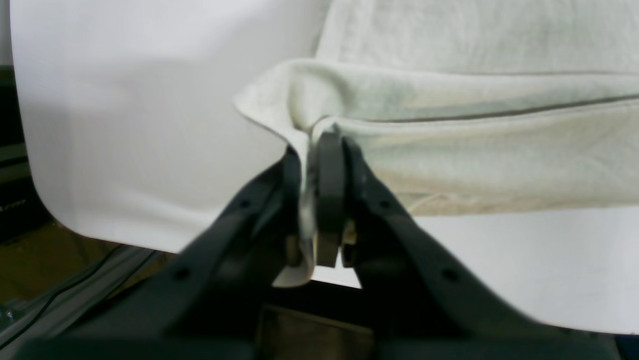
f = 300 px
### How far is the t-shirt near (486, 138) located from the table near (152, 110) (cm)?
About 20.7 centimeters

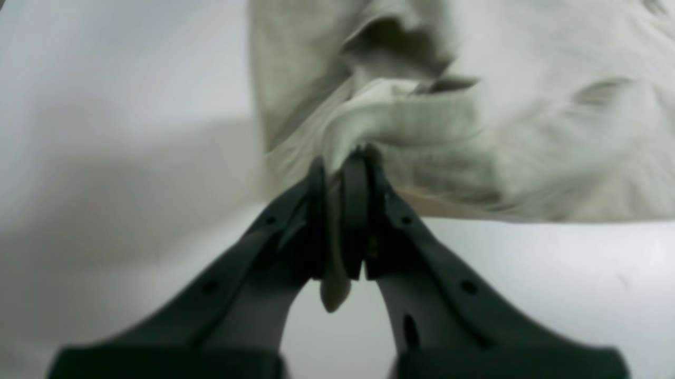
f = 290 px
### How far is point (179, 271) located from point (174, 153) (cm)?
About 8.3 centimeters

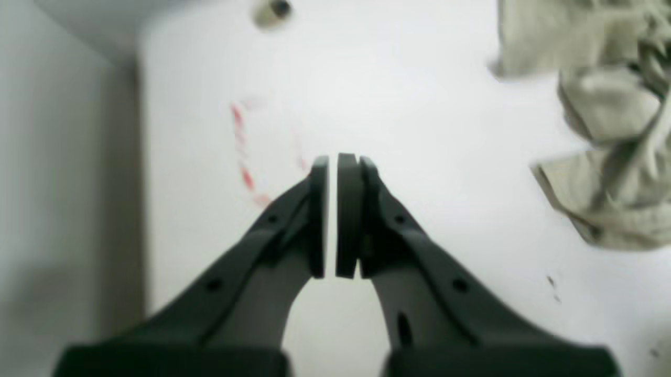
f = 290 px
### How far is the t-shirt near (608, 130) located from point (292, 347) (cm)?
About 40.3 centimeters

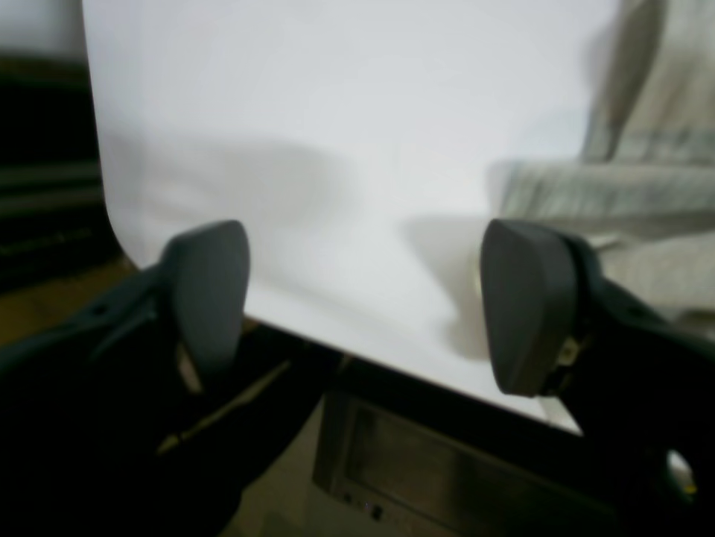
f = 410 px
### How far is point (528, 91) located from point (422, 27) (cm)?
About 4.8 centimeters

